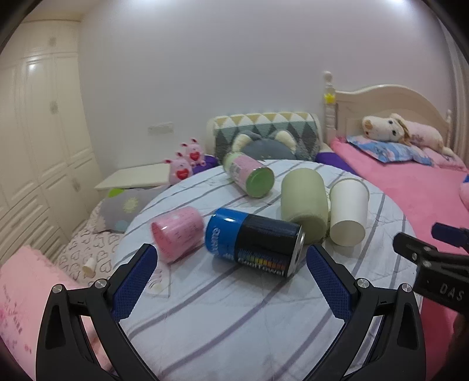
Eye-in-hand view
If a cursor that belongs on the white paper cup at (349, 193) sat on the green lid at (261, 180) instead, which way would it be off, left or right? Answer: Left.
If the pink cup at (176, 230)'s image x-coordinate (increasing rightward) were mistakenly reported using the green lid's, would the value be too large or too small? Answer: Too large.
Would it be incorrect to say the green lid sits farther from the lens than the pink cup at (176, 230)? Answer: No.
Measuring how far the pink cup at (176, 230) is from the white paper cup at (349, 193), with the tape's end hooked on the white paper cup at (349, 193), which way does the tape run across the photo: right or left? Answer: Left.
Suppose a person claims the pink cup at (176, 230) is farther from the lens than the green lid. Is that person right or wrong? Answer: Wrong.
